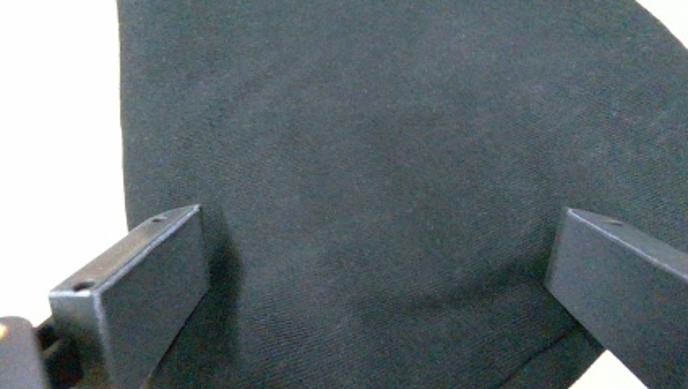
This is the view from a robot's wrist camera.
Q1. Are the camera and the spot at (419, 120) less than 2 inches apart? Format: JSON
A1. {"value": false}

Q2. Please estimate how far the spot at (141, 23) lies from the cloth @ (390, 162). [inches] A rough figure will do. Format: JSON
A2. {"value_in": 5}

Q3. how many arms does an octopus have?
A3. Eight arms

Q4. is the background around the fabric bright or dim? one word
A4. Bright

Q5. From the camera, how far is the cloth @ (390, 162) (inches)? A rough figure will do. Format: JSON
A5. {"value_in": 5}

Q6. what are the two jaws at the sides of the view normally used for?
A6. They are used to grip and hold objects.

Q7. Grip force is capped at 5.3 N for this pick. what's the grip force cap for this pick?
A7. 5.3 N

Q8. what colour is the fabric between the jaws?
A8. The fabric is black or very dark grey.

